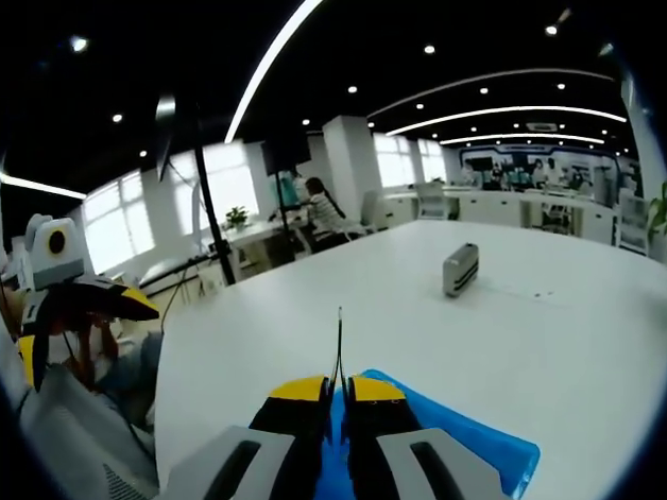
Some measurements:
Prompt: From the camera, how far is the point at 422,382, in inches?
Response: It's roughly 7.8in from the lens.

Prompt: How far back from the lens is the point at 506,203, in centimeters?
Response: 183.3cm.

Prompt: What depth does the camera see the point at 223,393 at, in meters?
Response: Around 0.219m.

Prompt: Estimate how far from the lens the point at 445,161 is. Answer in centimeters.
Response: Estimated at 564.3cm.

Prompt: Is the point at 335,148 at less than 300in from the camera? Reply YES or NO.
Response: YES

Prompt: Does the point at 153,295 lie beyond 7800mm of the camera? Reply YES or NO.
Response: NO

